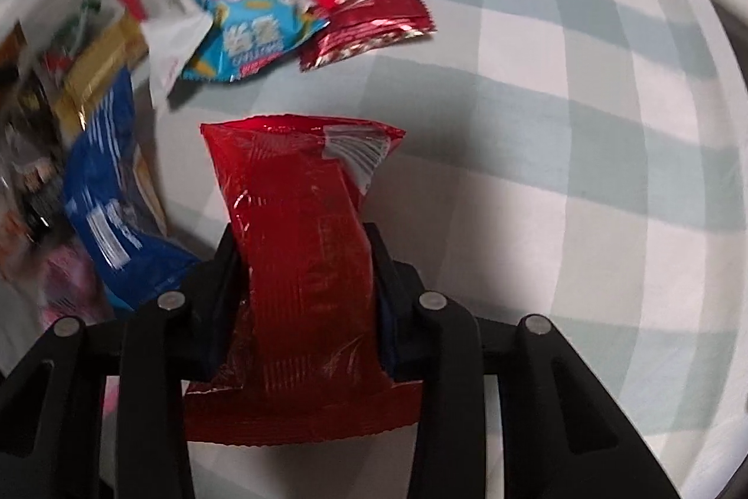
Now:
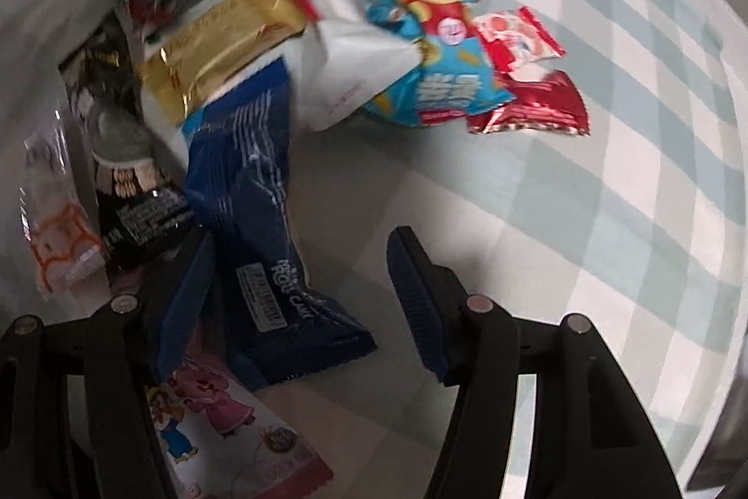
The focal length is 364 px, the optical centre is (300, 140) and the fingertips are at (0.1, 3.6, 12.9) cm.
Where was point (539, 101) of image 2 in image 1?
[361, 18]
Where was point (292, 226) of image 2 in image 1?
[143, 184]
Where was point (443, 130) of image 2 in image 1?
[277, 76]
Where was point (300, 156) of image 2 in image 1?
[164, 134]
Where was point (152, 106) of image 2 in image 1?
[66, 130]
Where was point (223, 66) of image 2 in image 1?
[103, 83]
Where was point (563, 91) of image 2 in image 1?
[395, 1]
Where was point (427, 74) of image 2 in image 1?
[224, 31]
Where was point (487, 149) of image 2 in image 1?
[323, 79]
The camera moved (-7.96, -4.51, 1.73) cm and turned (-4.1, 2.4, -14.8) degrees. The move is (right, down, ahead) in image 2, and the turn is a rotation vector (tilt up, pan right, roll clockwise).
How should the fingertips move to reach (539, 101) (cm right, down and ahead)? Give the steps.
Same point in image 1: (361, 18)
Lens distortion: too large to triangulate
Depth ≈ 15.2 cm
Right of the camera ≈ 11.9 cm
Down from the camera ≈ -1.9 cm
Offset = (right, down, depth) - fingertips = (11.9, -1.9, 15.2) - (0.1, 3.6, 12.9) = (11.8, -5.5, 2.3) cm
Between the fingers? no
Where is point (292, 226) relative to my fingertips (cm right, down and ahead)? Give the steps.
Same point in image 1: (143, 184)
Lens distortion: small
Corrected for the turn = (143, 184) rotated by (4.1, -2.4, 14.8) degrees = (122, 114)
Shift in x = 122 - 292 = -170 px
Pixels from centre = 122 - 300 = -178 px
Depth = (focal length * move right - pixels from centre * move ahead) / shift = (364 * (-7.96) - (-178) * 1.73) / (-170) = (-2897.44 - (-307.94)) / (-170) = -2589.5 / (-170) = 15.2 cm
Right of the camera = (x - centre x) * depth / focal length = (292 - 300) * 15.2 / 364 = -0.3 cm
Down from the camera = (y - centre y) * depth / focal length = (226 - 140) * 15.2 / 364 = 3.6 cm
Offset = (right, down, depth) - fingertips = (-0.3, 3.6, 15.2) - (0.1, 3.6, 12.9) = (-0.4, 0.0, 2.3) cm
Between the fingers? no
